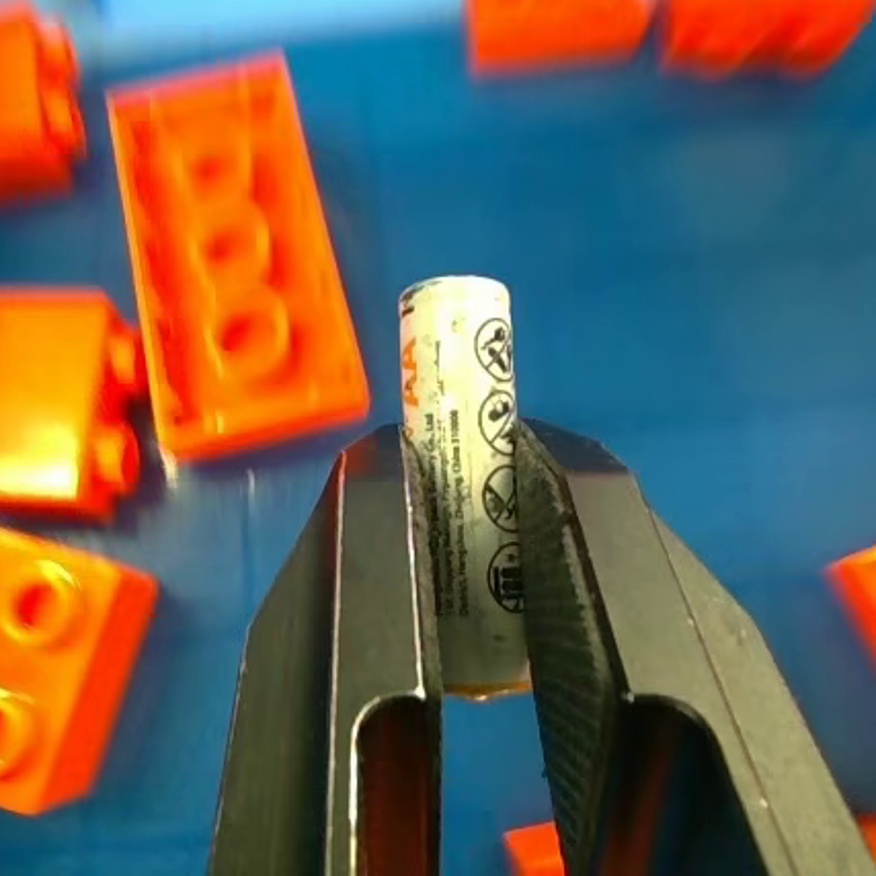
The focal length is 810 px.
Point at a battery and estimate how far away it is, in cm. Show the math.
Pixel: (464, 487)
Edges: (451, 275), (477, 695)
Span in pixels = √((477 − 451)² + (695 − 275)²) = 421 px
Physical span ≈ 4.9 cm
Distance = focal length × physical span ÷ span in pixels = 810 × 4.9 ÷ 421 = 9.4 cm
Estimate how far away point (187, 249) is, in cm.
14.0
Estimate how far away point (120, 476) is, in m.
0.13
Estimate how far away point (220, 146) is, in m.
0.15
